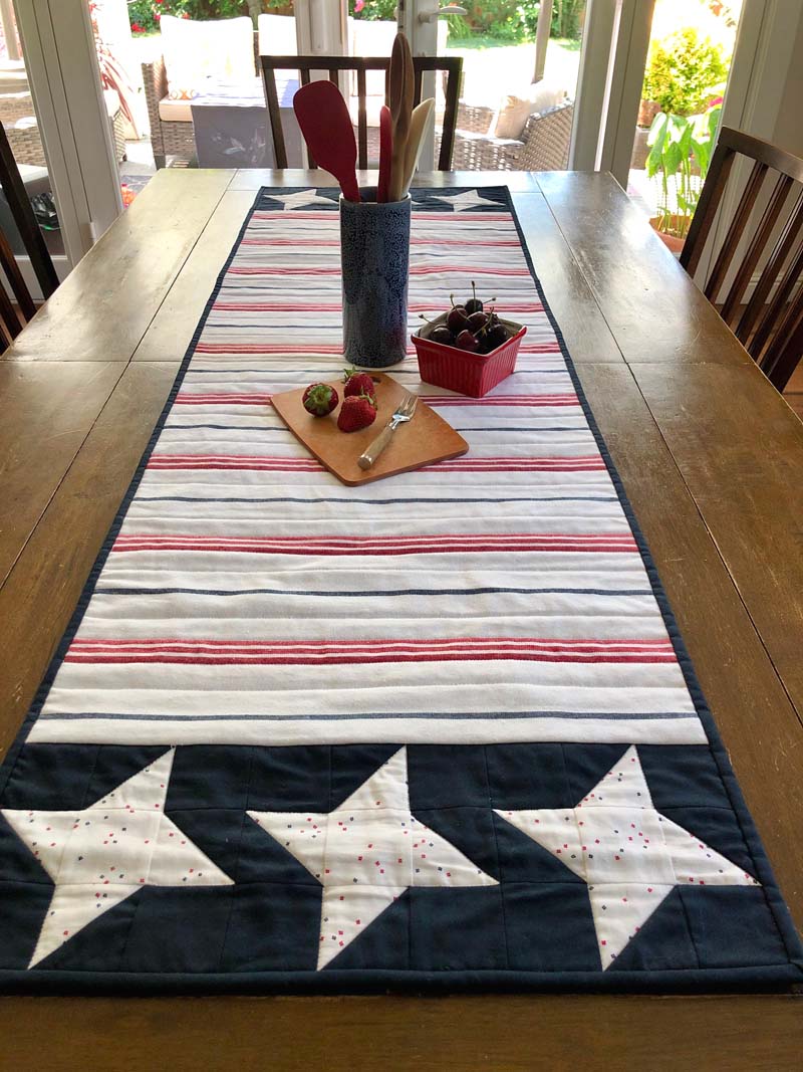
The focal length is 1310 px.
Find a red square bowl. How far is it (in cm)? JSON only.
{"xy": [466, 363], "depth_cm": 130.7}
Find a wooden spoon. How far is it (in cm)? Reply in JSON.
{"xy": [400, 111], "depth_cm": 127.7}
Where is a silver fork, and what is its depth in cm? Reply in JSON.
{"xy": [388, 431], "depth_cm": 123.8}
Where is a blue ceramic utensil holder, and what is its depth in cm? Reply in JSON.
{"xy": [374, 280], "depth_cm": 131.2}
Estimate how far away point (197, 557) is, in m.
1.102
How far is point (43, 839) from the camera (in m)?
0.903
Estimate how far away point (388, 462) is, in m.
1.212
